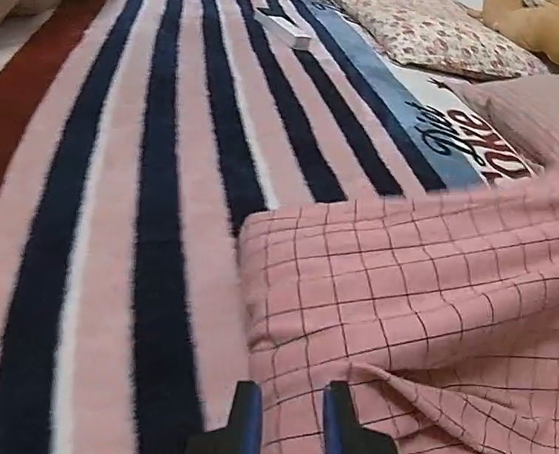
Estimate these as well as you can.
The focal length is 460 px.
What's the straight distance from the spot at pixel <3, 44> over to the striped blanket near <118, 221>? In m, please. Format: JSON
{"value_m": 0.397}
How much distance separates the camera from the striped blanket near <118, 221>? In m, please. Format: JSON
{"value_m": 0.291}
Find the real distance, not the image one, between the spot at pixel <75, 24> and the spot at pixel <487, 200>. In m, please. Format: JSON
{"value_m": 0.615}
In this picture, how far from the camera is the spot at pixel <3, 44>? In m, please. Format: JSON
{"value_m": 0.481}
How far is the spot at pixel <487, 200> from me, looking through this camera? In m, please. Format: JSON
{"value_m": 0.227}
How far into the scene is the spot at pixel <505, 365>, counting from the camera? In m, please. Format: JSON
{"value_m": 0.191}
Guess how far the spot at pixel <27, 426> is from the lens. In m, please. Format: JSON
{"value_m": 0.167}
